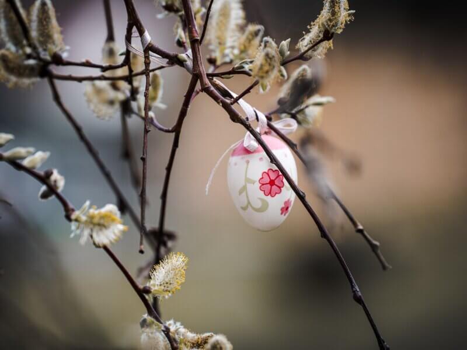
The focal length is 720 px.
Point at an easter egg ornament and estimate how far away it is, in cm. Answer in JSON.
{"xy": [260, 172], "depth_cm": 45.4}
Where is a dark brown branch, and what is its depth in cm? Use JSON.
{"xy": [145, 150], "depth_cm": 37.6}
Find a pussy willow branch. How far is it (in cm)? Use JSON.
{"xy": [168, 171], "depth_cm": 44.3}
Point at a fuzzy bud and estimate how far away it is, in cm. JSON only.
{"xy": [266, 64], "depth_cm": 38.8}
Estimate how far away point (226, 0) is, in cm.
50.9
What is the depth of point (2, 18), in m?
0.48
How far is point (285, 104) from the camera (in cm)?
49.0
